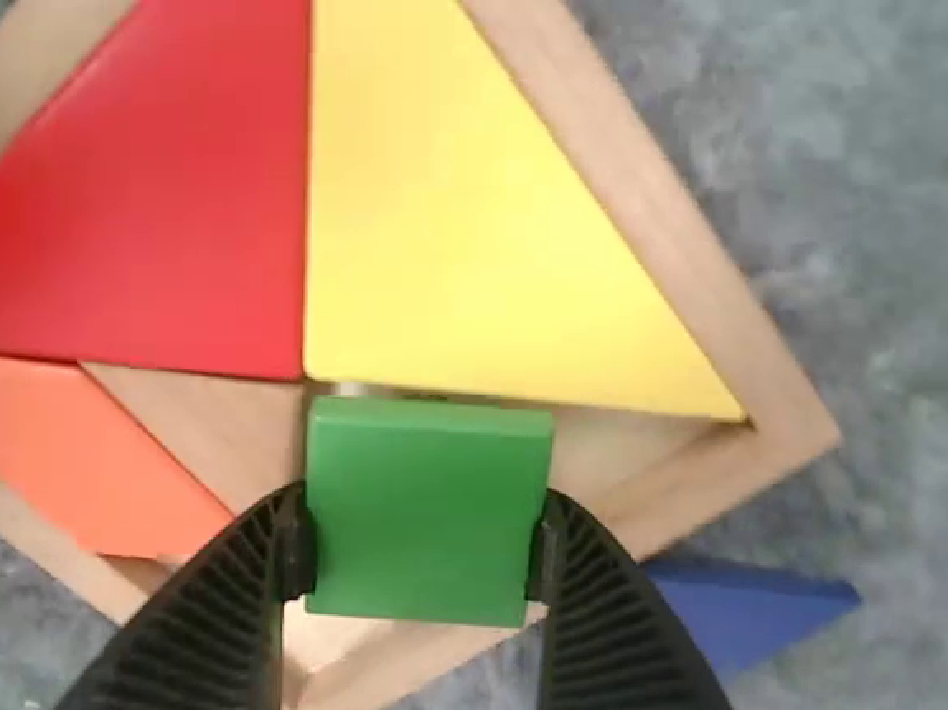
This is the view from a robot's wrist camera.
(1) How wide is the green square at <426, 490> from the gripper's point of view? In metres, please. No need to be exact. Return JSON.
Solution: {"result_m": 0.03}
(2) How much distance separates the camera from the blue triangle at <744, 613>? In metres, please. No need to be exact. Return JSON.
Solution: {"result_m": 0.14}
(3) How far from the camera would you say the green square at <426, 490> is? In metres, please. No need to be exact. Return JSON.
Solution: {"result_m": 0.11}
